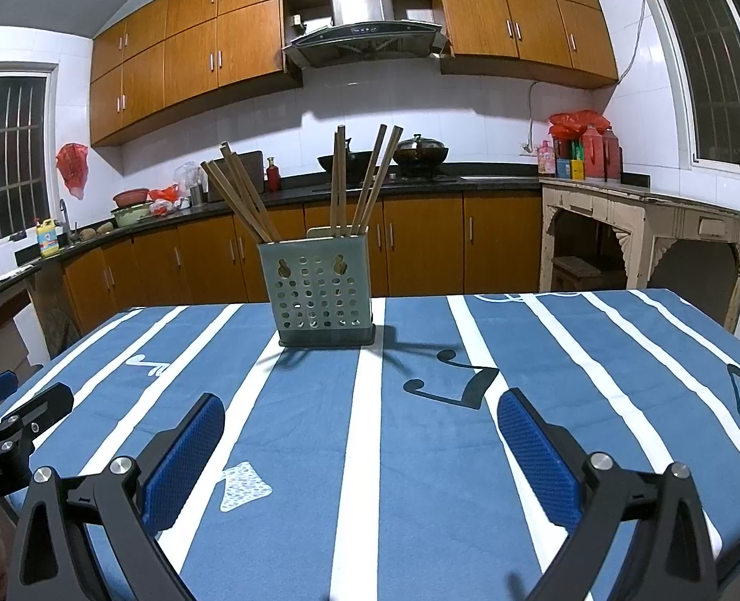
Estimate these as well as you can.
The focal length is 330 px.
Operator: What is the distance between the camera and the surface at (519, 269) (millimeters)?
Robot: around 1546 mm
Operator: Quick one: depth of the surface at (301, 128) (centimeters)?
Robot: around 187 cm
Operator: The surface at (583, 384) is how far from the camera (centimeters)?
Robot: around 29 cm
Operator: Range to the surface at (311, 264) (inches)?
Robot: around 15 in
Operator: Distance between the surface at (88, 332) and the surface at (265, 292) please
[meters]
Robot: around 1.04 m
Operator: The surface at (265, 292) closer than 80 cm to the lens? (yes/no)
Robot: no
